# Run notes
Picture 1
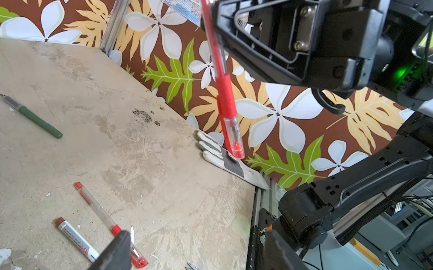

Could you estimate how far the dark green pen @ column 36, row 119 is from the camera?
about 323 mm

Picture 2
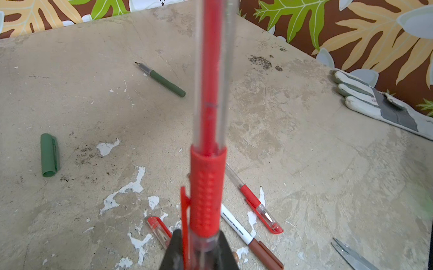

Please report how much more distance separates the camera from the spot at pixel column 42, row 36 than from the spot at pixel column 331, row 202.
about 71 mm

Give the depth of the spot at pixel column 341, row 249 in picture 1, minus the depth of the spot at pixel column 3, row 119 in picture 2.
403 mm

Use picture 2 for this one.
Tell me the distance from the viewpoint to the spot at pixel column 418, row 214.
about 334 mm

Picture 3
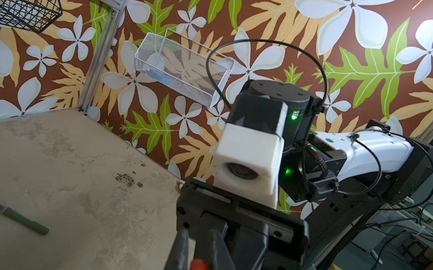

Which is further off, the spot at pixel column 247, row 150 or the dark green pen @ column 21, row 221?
the dark green pen @ column 21, row 221

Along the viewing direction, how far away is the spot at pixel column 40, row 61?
about 539 mm

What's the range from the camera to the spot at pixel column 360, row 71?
about 626 mm

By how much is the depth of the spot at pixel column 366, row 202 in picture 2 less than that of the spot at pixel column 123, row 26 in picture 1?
421 mm

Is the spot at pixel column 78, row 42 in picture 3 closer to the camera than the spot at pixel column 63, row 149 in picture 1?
no

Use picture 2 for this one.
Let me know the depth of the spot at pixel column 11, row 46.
about 342 mm

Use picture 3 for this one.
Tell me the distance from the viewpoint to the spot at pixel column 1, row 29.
about 414 mm

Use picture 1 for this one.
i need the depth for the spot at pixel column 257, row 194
about 619 mm

